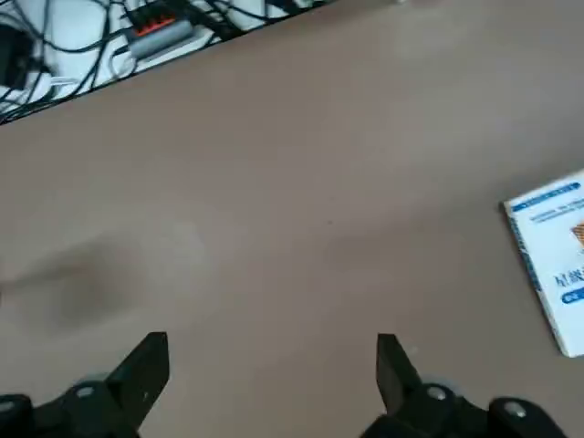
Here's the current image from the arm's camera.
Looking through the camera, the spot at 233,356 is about 52.4 cm away.
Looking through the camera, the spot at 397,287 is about 51.2 cm away.
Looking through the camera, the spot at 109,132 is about 51.6 cm away.
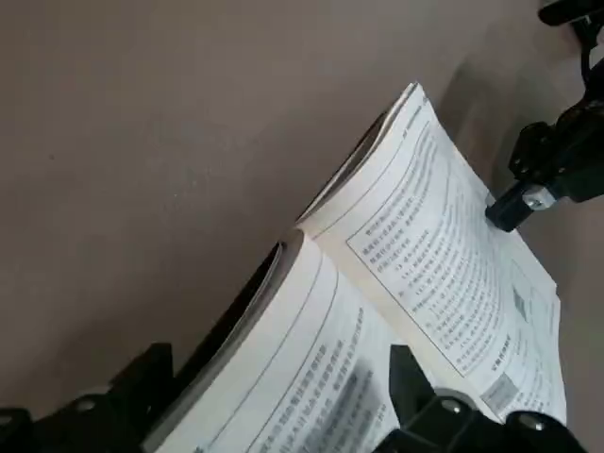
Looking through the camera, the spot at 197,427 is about 11.5 cm away.
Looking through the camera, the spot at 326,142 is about 22.2 cm away.
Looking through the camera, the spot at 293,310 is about 14.3 cm away.
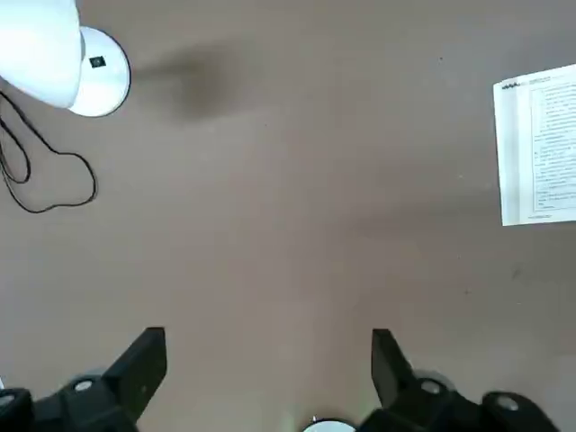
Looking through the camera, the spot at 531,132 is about 54.9 cm away.
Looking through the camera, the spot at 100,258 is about 65.6 cm away.
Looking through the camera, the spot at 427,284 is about 63.3 cm away.
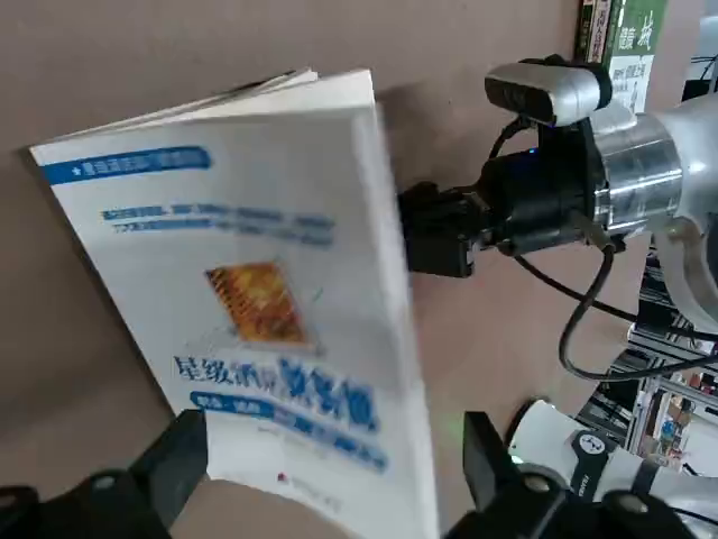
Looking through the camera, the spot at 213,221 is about 18.3 cm away.
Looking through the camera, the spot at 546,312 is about 72.5 cm away.
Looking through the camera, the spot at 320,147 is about 15.1 cm away.
